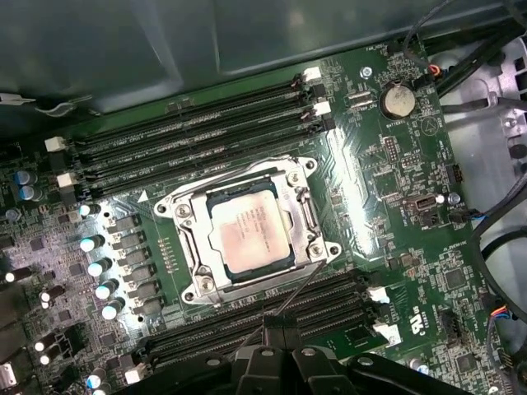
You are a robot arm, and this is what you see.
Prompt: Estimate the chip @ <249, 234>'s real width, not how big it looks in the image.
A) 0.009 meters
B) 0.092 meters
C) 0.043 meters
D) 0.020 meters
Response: C

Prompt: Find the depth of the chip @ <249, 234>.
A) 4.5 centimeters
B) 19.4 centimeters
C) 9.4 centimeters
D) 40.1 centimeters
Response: B

